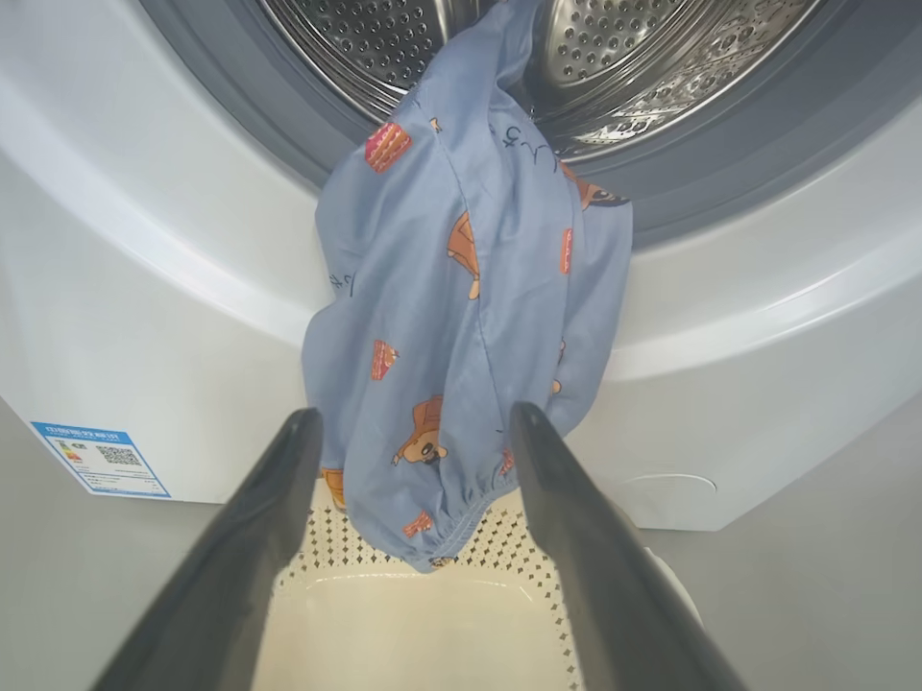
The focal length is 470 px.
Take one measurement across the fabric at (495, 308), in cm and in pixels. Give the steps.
Real span: about 14.9 cm
Edge pixels: (337, 168), (593, 395)
Span in pixels = sqrt((593 - 337)^2 + (395 - 168)^2) = 342 px
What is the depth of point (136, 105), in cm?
16.9
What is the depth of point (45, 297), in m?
0.22
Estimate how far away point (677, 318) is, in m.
0.24
